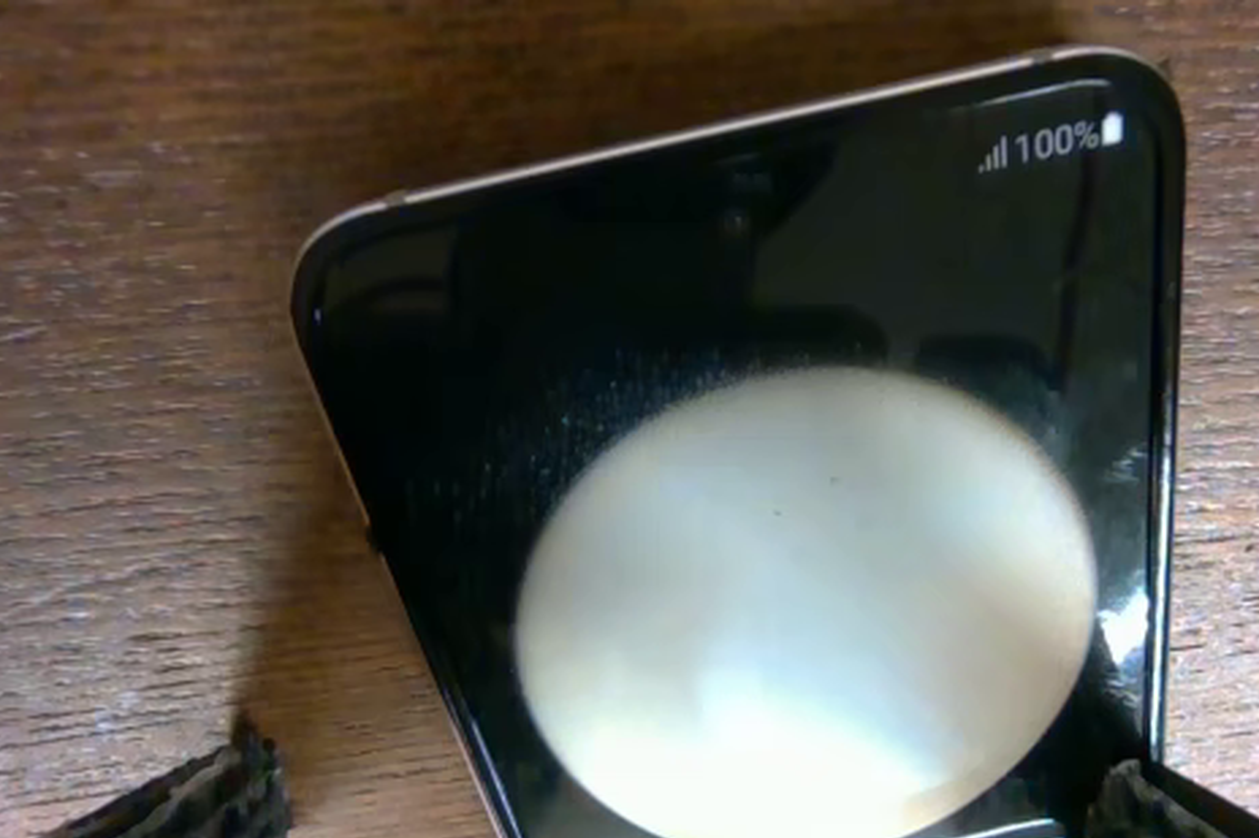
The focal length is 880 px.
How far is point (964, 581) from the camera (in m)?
0.09
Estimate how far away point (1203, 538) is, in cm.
9.3
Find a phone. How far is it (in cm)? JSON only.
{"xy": [923, 226], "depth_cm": 7.2}
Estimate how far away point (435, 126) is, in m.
0.07
